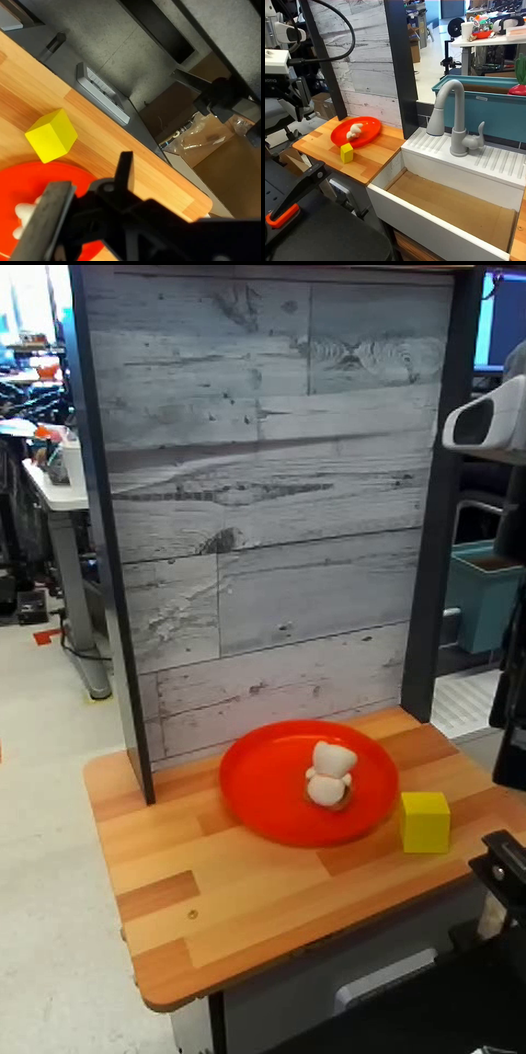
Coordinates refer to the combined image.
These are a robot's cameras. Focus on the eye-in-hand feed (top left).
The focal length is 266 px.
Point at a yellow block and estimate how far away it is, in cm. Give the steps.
Position in the image: (51, 136)
Edges: (32, 147), (72, 125)
Apparent size = sqrt((72 - 32)^2 + (147 - 125)^2) = 46 px
Real size: about 5.2 cm
Distance = focal length * real size / apparent size = 266 * 5.2 / 46 = 30.1 cm
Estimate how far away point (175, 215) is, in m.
0.09
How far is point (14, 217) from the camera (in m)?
0.35
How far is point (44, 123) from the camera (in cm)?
28.6
